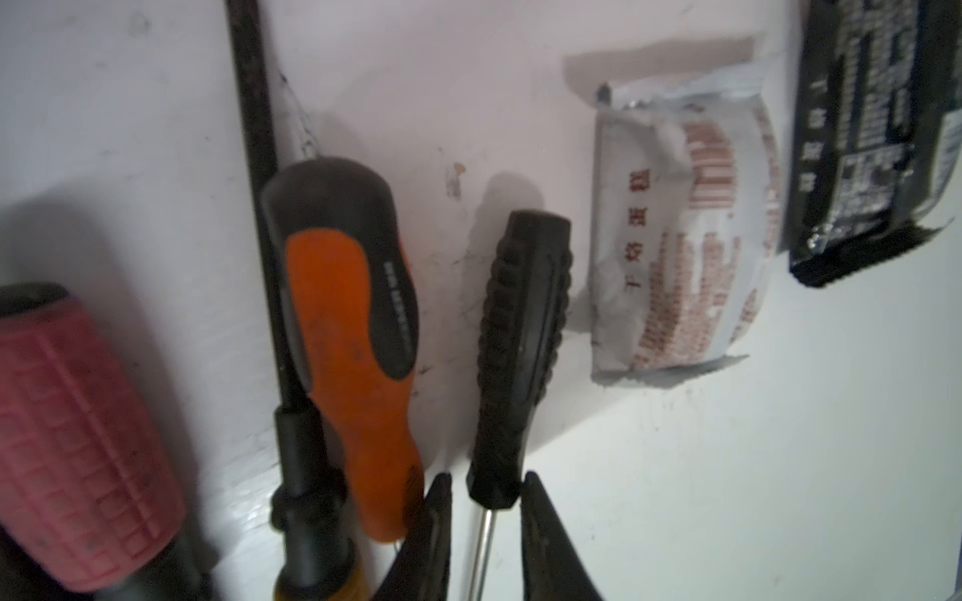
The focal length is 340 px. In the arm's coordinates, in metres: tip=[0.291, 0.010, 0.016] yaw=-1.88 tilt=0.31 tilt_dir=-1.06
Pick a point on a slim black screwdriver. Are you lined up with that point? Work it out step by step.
Slim black screwdriver: at (521, 334)
Where the gripper would land: (482, 490)
Gap right in the picture ≈ 0.006 m
Gap up in the picture ≈ 0.047 m
Picture right, in the arm's axes = (cos(yaw), sin(yaw)) = (cos(-1.88), sin(-1.88)) = (-0.304, -0.953)
Picture up, in the arm's axes = (-sin(yaw), cos(yaw)) = (0.953, -0.304)
Move = gap right × picture right + gap up × picture up = 0.006 × (-0.304, -0.953) + 0.047 × (0.953, -0.304) = (0.043, -0.020) m
Target = tip + move = (0.291, 0.010) + (0.043, -0.020) = (0.334, -0.010) m
Length of the move = √(0.043² + (-0.020)²) = 0.047 m
Lined up (within 0.02 m)? 0.047 ≥ 0.02, so no
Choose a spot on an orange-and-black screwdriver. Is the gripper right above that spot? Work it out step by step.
Orange-and-black screwdriver: at (354, 313)
Where the gripper would land: (482, 490)
Gap right in the picture ≈ -0.027 m
Gap up in the picture ≈ 0.055 m
Picture right, in the arm's axes = (cos(yaw), sin(yaw)) = (cos(-1.88), sin(-1.88)) = (-0.304, -0.953)
Picture up, in the arm's axes = (-sin(yaw), cos(yaw)) = (0.953, -0.304)
Move = gap right × picture right + gap up × picture up = -0.027 × (-0.304, -0.953) + 0.055 × (0.953, -0.304) = (0.061, 0.009) m
Target = tip + move = (0.291, 0.010) + (0.061, 0.009) = (0.352, 0.019) m
Length of the move = √(0.061² + 0.009²) = 0.062 m
Lined up (within 0.02 m)? 0.062 ≥ 0.02, so no
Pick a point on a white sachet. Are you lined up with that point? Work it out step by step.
White sachet: at (677, 251)
Where the gripper would land: (482, 490)
Gap right in the picture ≈ 0.043 m
Gap up in the picture ≈ 0.064 m
Picture right, in the arm's axes = (cos(yaw), sin(yaw)) = (cos(-1.88), sin(-1.88)) = (-0.304, -0.953)
Picture up, in the arm's axes = (-sin(yaw), cos(yaw)) = (0.953, -0.304)
Move = gap right × picture right + gap up × picture up = 0.043 × (-0.304, -0.953) + 0.064 × (0.953, -0.304) = (0.048, -0.060) m
Target = tip + move = (0.291, 0.010) + (0.048, -0.060) = (0.339, -0.050) m
Length of the move = √(0.048² + (-0.060)²) = 0.077 m
Lined up (within 0.02 m)? 0.077 ≥ 0.02, so no
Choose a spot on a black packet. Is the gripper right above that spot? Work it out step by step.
Black packet: at (875, 131)
Where the gripper would land: (482, 490)
Gap right in the picture ≈ 0.102 m
Gap up in the picture ≈ 0.091 m
Picture right, in the arm's axes = (cos(yaw), sin(yaw)) = (cos(-1.88), sin(-1.88)) = (-0.304, -0.953)
Picture up, in the arm's axes = (-sin(yaw), cos(yaw)) = (0.953, -0.304)
Move = gap right × picture right + gap up × picture up = 0.102 × (-0.304, -0.953) + 0.091 × (0.953, -0.304) = (0.056, -0.125) m
Target = tip + move = (0.291, 0.010) + (0.056, -0.125) = (0.347, -0.115) m
Length of the move = √(0.056² + (-0.125)²) = 0.137 m
Lined up (within 0.02 m)? 0.137 ≥ 0.02, so no
